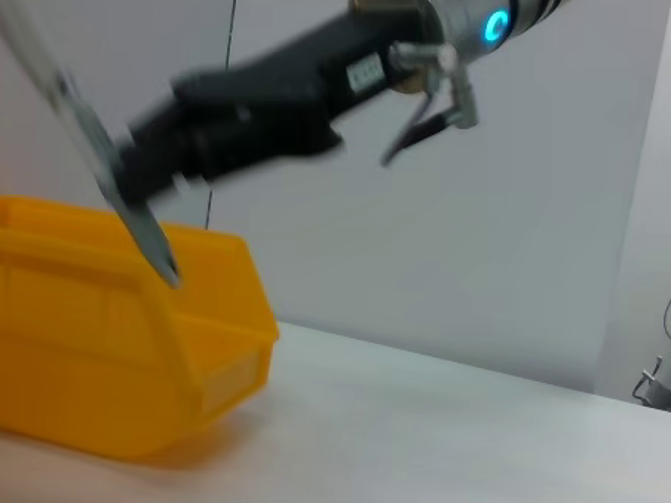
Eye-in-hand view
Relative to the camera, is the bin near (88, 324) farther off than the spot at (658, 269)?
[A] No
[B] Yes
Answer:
[A] No
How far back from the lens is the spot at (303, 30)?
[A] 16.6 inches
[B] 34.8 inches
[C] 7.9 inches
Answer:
[B] 34.8 inches
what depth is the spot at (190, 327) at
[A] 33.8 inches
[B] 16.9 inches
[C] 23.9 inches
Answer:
[C] 23.9 inches
